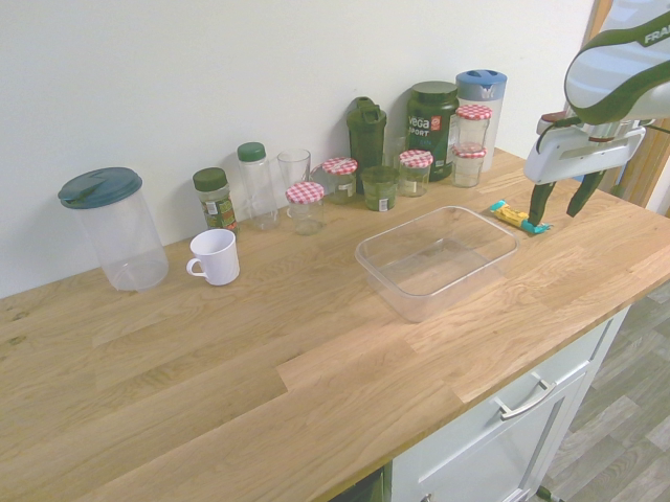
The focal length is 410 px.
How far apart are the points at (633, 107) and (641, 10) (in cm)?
14.5
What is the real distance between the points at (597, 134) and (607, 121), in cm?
13.5
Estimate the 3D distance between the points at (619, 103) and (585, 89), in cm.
3.9
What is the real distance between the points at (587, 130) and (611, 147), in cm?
8.7
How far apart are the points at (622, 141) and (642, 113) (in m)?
0.205
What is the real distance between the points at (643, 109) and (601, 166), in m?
0.218
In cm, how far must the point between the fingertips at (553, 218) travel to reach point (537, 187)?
9.2
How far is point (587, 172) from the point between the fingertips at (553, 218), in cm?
10.2
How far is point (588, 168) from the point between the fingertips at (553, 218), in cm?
10.8
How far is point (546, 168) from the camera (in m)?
0.611
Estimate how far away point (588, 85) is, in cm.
45.8
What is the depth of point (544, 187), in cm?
65.0
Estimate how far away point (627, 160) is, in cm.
66.7
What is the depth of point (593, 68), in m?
0.452
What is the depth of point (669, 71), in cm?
38.9
